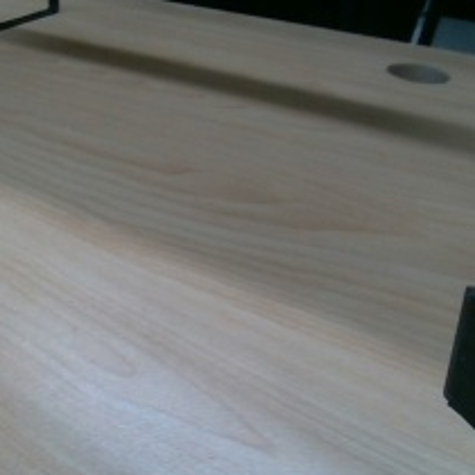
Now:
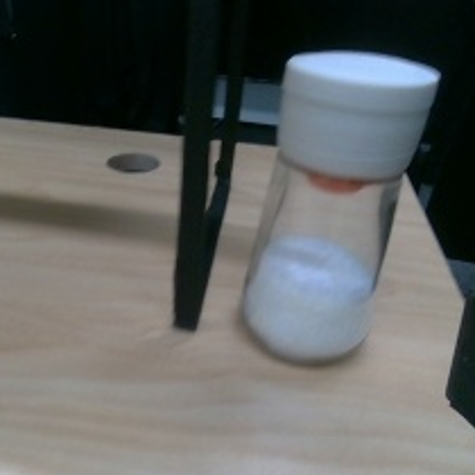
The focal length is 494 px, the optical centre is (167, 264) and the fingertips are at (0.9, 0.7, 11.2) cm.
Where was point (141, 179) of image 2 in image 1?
[434, 91]
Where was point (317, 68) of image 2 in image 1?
out of view
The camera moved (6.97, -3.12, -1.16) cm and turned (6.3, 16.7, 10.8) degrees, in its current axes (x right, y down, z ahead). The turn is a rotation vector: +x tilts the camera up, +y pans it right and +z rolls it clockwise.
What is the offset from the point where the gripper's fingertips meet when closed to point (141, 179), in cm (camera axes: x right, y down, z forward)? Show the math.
Match in image 1: (434, 91)
Lens distortion: small
With the camera's turn undone = (434, 91) rotated by (-6.3, -16.7, -10.8) degrees = (238, 135)
Parallax in x = 238 - 141 = 97 px
Pixels from centre = 238 - 167 = 71 px
Depth = (focal length * move right - pixels from centre * move ahead) / parallax = (494 * 6.97 - 71 * (-1.16)) / 97 = (3443.18 - (-82.36)) / 97 = 3525.54 / 97 = 36.3 cm
Right of the camera = (x - centre x) * depth / focal length = (141 - 167) * 36.3 / 494 = -1.9 cm
Down from the camera = (y - centre y) * depth / focal length = (179 - 264) * 36.3 / 494 = -6.2 cm
From the fingertips = (right, down, depth) - fingertips = (-1.9, -6.2, 36.3) - (0.9, 0.7, 11.2) = (-2.8, -6.9, 25.1) cm
Between the fingers? no
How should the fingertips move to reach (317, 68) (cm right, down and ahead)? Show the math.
Match in image 1: out of view, so can't triangulate
Depth: about 17.3 cm
Right of the camera = (x - centre x) * depth / focal length = (317 - 167) * 17.3 / 494 = 5.3 cm
Down from the camera = (y - centre y) * depth / focal length = (68 - 264) * 17.3 / 494 = -6.9 cm
From the fingertips = (right, down, depth) - fingertips = (5.3, -6.9, 17.3) - (0.9, 0.7, 11.2) = (4.4, -7.6, 6.1) cm
Between the fingers? no
